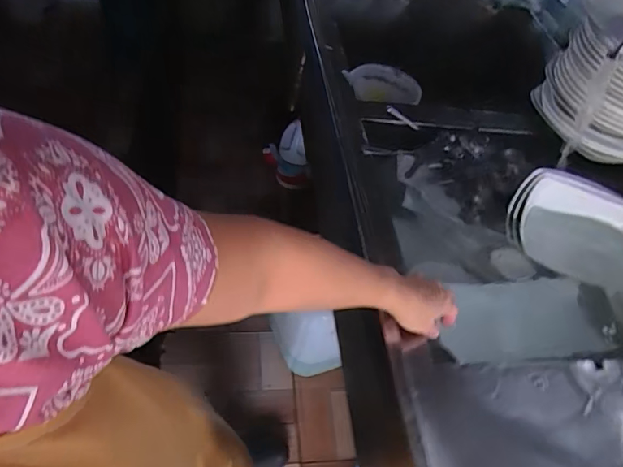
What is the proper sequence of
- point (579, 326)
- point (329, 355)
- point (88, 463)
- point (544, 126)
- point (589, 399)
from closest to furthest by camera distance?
point (88, 463)
point (589, 399)
point (579, 326)
point (544, 126)
point (329, 355)

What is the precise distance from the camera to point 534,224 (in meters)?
0.79

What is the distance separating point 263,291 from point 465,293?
0.45 m

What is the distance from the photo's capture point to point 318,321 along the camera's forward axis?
1134 mm

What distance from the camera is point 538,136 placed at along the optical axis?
2.977ft

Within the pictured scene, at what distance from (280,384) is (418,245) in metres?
0.70

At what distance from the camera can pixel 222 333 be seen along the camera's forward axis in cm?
141.7

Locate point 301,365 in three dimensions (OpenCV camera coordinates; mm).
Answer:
(-28, 374, 1305)

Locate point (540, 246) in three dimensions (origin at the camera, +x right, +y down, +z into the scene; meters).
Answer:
(0.384, 0.023, 0.797)

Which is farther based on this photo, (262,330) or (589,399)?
(262,330)

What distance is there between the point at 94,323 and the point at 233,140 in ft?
6.16

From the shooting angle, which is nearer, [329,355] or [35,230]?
[35,230]

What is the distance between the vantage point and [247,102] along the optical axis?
181.8 centimetres

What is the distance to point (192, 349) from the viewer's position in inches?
54.80

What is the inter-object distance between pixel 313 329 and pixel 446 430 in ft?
2.08

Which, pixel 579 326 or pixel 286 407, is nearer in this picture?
pixel 579 326

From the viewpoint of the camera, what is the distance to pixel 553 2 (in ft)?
4.00

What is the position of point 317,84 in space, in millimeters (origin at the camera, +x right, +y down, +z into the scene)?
(20, -564, 1788)

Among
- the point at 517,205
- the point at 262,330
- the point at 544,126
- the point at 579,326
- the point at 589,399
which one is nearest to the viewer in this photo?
the point at 589,399

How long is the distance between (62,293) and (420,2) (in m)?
1.27

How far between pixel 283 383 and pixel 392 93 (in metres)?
0.84

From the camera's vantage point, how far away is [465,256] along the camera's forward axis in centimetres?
80.9

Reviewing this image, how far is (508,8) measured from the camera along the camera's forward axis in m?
1.23
